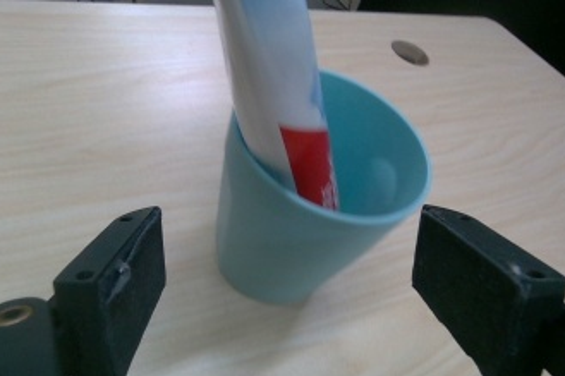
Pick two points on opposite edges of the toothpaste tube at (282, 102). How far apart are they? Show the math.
Actual size: about 2.5 cm
Edges: (236, 111), (319, 96)
Apparent size = sqrt((319 - 236)^2 + (111 - 96)^2) = 84 px
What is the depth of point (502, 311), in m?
0.070
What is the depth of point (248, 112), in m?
0.108
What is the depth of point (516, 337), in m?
0.068
